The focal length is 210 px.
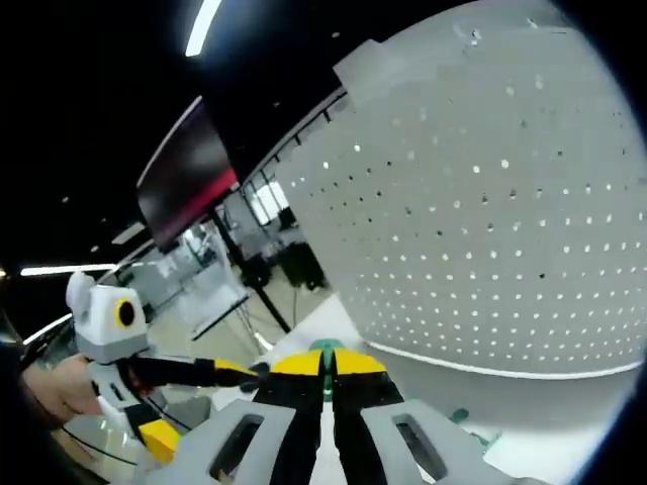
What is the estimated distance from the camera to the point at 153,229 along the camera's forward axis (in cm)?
71.2

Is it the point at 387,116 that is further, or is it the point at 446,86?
the point at 387,116

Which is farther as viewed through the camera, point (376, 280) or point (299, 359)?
point (376, 280)

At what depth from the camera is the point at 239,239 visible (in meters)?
4.71

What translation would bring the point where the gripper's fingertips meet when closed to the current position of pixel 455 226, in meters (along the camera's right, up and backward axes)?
(0.104, 0.076, -0.041)

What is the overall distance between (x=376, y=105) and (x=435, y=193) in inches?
3.71

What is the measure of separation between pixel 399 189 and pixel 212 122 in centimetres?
57.7

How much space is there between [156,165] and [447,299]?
95.2cm

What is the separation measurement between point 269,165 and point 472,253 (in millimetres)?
5781

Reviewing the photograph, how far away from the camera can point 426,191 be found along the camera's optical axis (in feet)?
0.57

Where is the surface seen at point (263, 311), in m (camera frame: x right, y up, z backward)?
(-0.827, -0.794, -2.600)

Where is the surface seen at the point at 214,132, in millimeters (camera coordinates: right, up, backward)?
(-322, 335, -483)

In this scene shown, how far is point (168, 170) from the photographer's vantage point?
0.57m

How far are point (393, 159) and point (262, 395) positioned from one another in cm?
19.6

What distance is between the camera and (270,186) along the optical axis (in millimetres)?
5228

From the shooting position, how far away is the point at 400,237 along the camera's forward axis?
8.70 inches

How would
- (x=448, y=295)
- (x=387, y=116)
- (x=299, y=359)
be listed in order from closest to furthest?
(x=299, y=359)
(x=387, y=116)
(x=448, y=295)

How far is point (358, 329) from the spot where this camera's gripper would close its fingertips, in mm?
297

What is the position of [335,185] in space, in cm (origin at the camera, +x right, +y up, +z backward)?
(0.9, 7.6, -24.5)

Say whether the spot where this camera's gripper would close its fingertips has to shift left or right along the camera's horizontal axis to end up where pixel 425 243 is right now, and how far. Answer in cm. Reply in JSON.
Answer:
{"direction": "right", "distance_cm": 8.8}

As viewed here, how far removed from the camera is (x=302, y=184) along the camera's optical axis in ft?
0.93

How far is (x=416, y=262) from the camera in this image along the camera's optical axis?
0.732ft

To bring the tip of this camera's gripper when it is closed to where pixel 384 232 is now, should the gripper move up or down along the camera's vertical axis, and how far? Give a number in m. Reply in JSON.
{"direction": "up", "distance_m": 0.075}

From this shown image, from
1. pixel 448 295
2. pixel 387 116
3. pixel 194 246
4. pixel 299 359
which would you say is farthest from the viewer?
pixel 194 246

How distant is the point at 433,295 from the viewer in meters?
0.23

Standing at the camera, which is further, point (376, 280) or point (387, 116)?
point (376, 280)

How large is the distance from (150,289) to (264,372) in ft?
19.28
